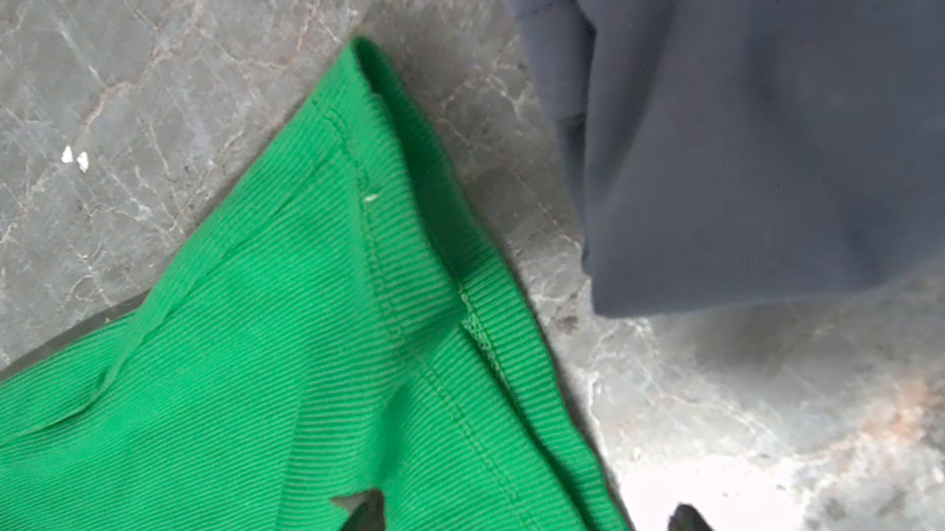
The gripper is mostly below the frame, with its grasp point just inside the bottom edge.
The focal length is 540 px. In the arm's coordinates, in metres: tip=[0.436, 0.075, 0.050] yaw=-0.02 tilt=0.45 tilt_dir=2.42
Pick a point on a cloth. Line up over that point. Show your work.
Cloth: at (292, 405)
Where the gripper would land: (577, 422)
Gap right in the image ≈ -0.084 m
Gap up in the image ≈ -0.010 m (as if seen from straight overhead; perspective puts the point's pixel above the landing spot)
Image right, in the arm's axes = (cos(yaw), sin(yaw)) = (cos(-0.02), sin(-0.02)) = (1.000, -0.020)
Image up, in the arm's axes = (-sin(yaw), cos(yaw)) = (0.020, 1.000)
Move = gap right × image right + gap up × image up = -0.084 × (1.000, -0.020) + (-0.010) × (0.020, 1.000) = (-0.084, -0.008) m
New position = tip + move = (0.436, 0.075) + (-0.084, -0.008) = (0.352, 0.067) m
Length of the move = √((-0.084)² + (-0.008)²) = 0.084 m
Lined up before moving (within 0.02 m)? 0.084 ≥ 0.02, so no
